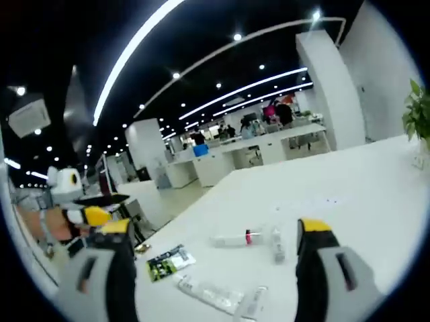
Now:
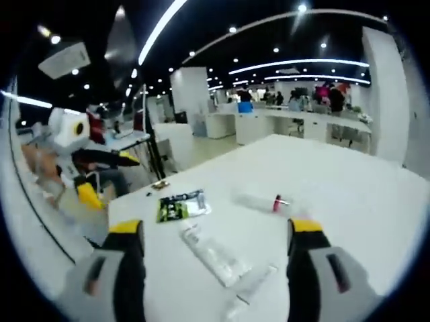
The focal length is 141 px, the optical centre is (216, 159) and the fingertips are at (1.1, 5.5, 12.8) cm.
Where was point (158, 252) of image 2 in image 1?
[160, 304]
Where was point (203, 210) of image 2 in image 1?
[188, 261]
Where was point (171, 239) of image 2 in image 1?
[169, 292]
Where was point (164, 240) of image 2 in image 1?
[162, 294]
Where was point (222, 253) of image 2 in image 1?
[217, 290]
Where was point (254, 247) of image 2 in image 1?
[242, 278]
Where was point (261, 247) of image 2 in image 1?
[247, 276]
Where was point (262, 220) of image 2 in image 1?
[241, 254]
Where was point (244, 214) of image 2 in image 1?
[224, 254]
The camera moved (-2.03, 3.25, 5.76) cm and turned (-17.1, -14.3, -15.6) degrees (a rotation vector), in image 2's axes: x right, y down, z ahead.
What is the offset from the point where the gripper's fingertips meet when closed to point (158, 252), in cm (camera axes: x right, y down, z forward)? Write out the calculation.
In image 1: (160, 304)
Lens distortion: too large to triangulate
Depth by eye ~ 24.6 cm
Right of the camera ~ -12.8 cm
Down from the camera ~ 21.0 cm
Offset = (right, down, depth) - fingertips = (-12.8, 21.0, 24.6) - (1.1, 5.5, 12.8) = (-13.9, 15.5, 11.8) cm
Between the fingers? no
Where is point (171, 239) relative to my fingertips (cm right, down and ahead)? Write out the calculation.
In image 1: (169, 292)
Lens distortion: too large to triangulate
Depth by eye ~ 28.3 cm
Right of the camera ~ -10.5 cm
Down from the camera ~ 19.2 cm
Offset = (right, down, depth) - fingertips = (-10.5, 19.2, 28.3) - (1.1, 5.5, 12.8) = (-11.6, 13.7, 15.5) cm
Between the fingers? no
